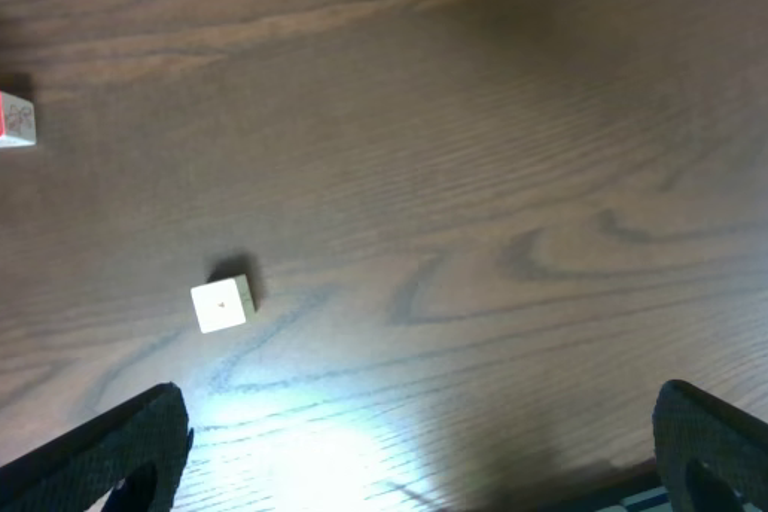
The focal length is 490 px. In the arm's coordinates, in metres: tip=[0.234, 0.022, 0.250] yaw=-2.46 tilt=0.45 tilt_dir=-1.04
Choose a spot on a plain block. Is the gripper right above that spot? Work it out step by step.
Plain block: at (222, 302)
Going straight down, the gripper lands at: (390, 294)
Offset right in the image ≈ -0.111 m
Offset up in the image ≈ -0.003 m
Image right, in the arm's axes = (cos(yaw), sin(yaw)) = (cos(-2.46), sin(-2.46)) = (-0.777, -0.630)
Image up, in the arm's axes = (-sin(yaw), cos(yaw)) = (0.630, -0.777)
Move = offset right * image right + offset up * image up = -0.111 * (-0.777, -0.630) + (-0.003) * (0.630, -0.777) = (0.084, 0.072) m
Goal = tip + move = (0.234, 0.022) + (0.084, 0.072) = (0.318, 0.094) m
Length of the move = sqrt(0.084^2 + 0.072^2) = 0.111 m
Lined up (within 0.02 m)? 0.111 >= 0.02, so no
